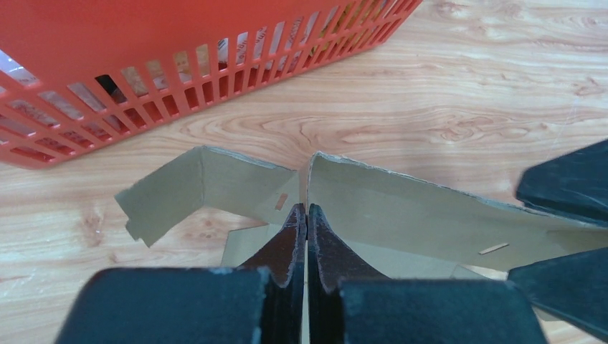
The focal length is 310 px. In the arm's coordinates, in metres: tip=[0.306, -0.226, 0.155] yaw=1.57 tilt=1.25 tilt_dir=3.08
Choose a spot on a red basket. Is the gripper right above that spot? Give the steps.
Red basket: at (117, 68)
Spot straight below the gripper: (272, 248)
Offset right in the picture ≈ -0.110 m
Offset up in the picture ≈ 0.086 m
Picture right, in the arm's axes = (cos(yaw), sin(yaw)) = (cos(1.57), sin(1.57)) = (0.001, 1.000)
Picture up, in the arm's axes = (-sin(yaw), cos(yaw)) = (-1.000, 0.001)
Move = offset right × picture right + offset up × picture up = -0.110 × (0.001, 1.000) + 0.086 × (-1.000, 0.001) = (-0.086, -0.110) m
New position = tip + move = (0.306, -0.226) + (-0.086, -0.110) = (0.220, -0.336) m
Distance to move = √((-0.086)² + (-0.110)²) = 0.140 m
Lined up (within 0.02 m)? 0.140 ≥ 0.02, so no
